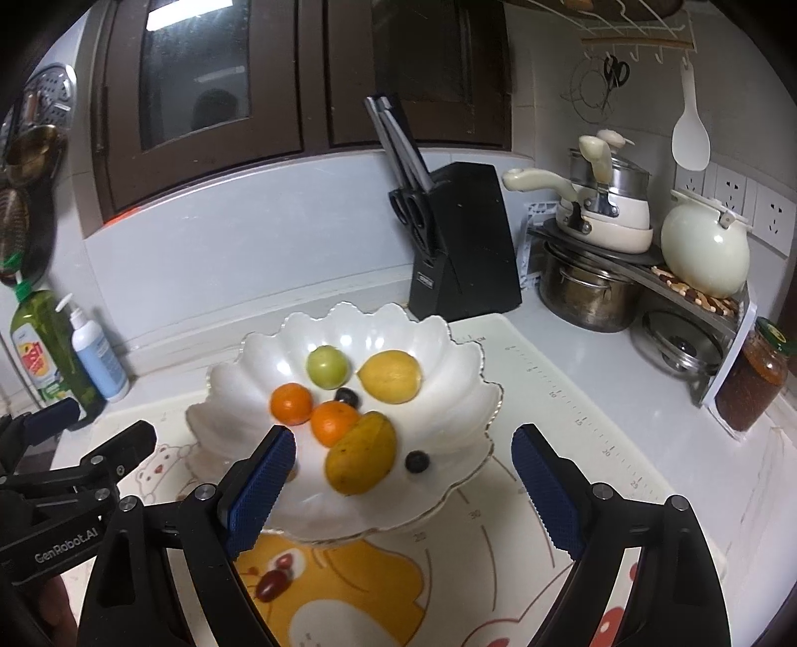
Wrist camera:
Work out how far the green fruit at pixel (328, 365) is from the camera's viewpoint. I need it in cm. Answer: Approximately 32.3 cm
From the camera's point of view, which is nearer: the black knife block or the lemon at pixel (391, 378)? Answer: The lemon
Before I pick it up, is the lemon at pixel (391, 378) wider than 2 cm? Answer: Yes
I want to know how far the green fruit at pixel (328, 365) is from the black knife block at pixel (468, 274). I need it in cm. Answer: Approximately 22.2 cm
